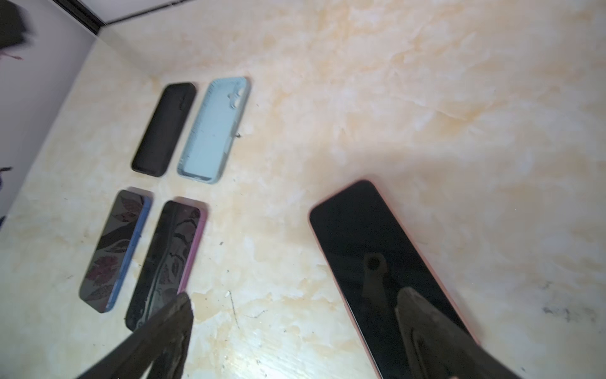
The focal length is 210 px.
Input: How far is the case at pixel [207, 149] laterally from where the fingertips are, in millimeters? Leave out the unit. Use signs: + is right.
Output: -119
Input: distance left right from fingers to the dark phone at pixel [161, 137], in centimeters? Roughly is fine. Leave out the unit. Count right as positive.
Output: -21
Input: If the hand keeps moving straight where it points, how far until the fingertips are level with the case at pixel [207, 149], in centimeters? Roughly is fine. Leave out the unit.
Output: 23
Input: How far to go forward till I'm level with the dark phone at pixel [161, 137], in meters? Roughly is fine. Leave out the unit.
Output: 0.27
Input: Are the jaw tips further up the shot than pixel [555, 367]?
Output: yes
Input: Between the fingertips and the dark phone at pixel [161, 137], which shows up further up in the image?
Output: the dark phone at pixel [161, 137]
